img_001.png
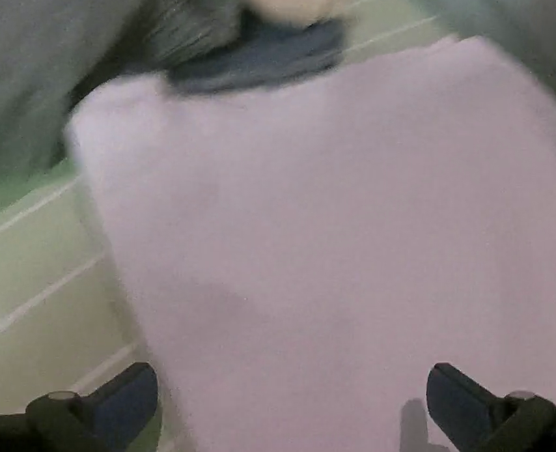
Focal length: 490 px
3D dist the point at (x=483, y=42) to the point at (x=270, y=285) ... 22.7 centimetres
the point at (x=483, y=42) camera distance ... 29.8 centimetres
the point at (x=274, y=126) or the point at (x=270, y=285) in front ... the point at (x=270, y=285)
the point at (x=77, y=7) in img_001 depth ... 17.7 centimetres
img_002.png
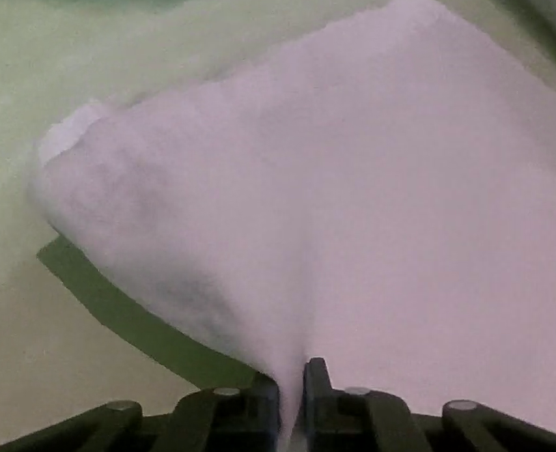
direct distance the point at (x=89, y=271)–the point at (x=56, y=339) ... 3.1 centimetres
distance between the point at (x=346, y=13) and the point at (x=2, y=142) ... 23.7 centimetres
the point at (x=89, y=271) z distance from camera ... 18.8 centimetres
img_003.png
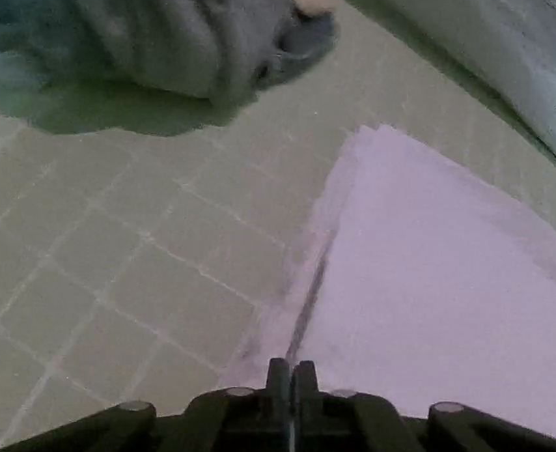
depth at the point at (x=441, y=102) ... 50.4 centimetres
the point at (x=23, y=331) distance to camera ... 21.5 centimetres
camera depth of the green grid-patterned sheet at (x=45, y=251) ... 24.4 centimetres
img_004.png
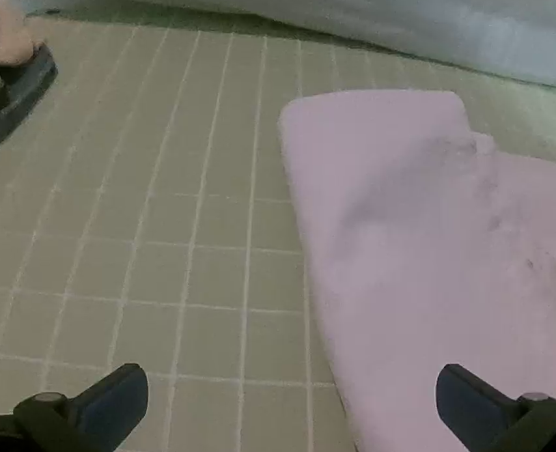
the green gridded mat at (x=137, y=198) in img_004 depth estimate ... 34.5 centimetres
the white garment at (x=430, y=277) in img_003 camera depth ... 34.1 centimetres
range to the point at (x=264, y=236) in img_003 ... 30.5 centimetres
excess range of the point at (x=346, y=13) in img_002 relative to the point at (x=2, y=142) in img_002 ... 11.3 centimetres
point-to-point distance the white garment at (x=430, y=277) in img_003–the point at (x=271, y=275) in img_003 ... 12.5 centimetres
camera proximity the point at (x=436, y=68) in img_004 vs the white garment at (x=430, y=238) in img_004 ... the white garment at (x=430, y=238) in img_004
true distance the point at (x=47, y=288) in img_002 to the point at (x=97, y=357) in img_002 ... 3.5 centimetres
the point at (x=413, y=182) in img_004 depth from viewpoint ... 32.1 centimetres
